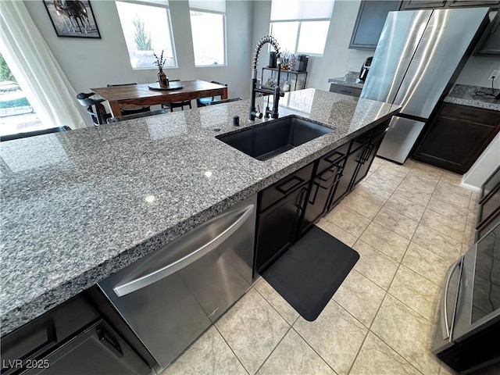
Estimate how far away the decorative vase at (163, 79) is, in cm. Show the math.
Edge pixels: (161, 67), (165, 88)
Physical size ≈ 30.7 cm
Size in pixels = √((165 - 161)² + (88 - 67)²) = 21 px
Focal length ≈ 200 px
Distance from the camera = focal length · physical size / size in pixels = 200 · 30.7 / 21 = 292.4 cm
